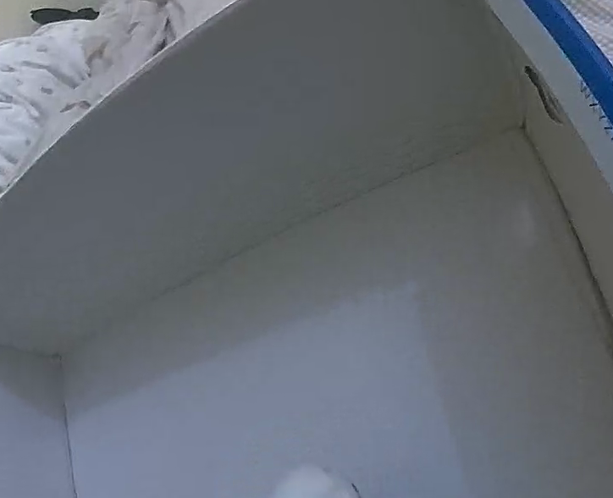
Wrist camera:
**Question:** How far is the spot at pixel x=35, y=246 from me, looking through this camera? Measure in meters.
**Answer:** Around 0.229 meters

**Question:** Please tell me the depth of the spot at pixel x=57, y=217 as seen from the camera. Measure in meters.
**Answer:** Around 0.218 meters

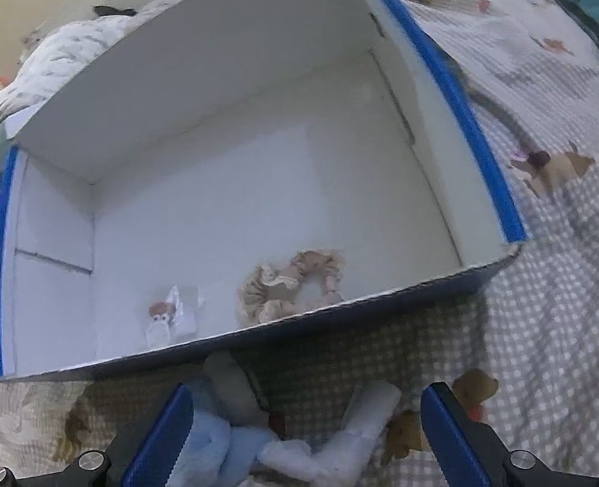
**Question:** How far is the spot at pixel x=404, y=240 from me, looking through this camera? Measure in meters.
**Answer:** Around 0.229 meters

**Question:** Please tell me the depth of the spot at pixel x=328, y=22 as seen from the camera. Measure in meters.
**Answer:** Around 0.247 meters

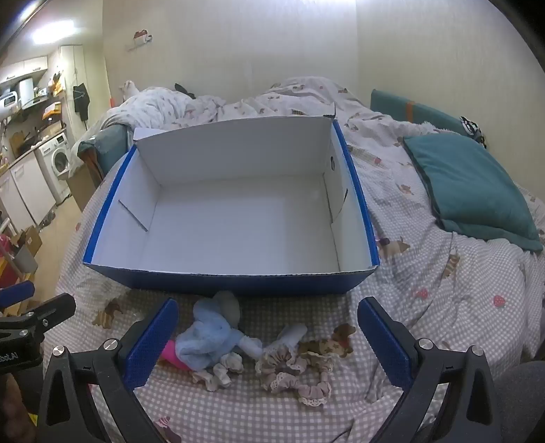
**Question:** How far is the spot at pixel x=294, y=400 from me, looking through this camera? Measure in meters.
**Answer:** Around 0.150 meters

**Question:** Please tell me the depth of the spot at pixel x=276, y=58 as seen from the camera. Measure in meters.
**Answer:** Around 1.329 meters

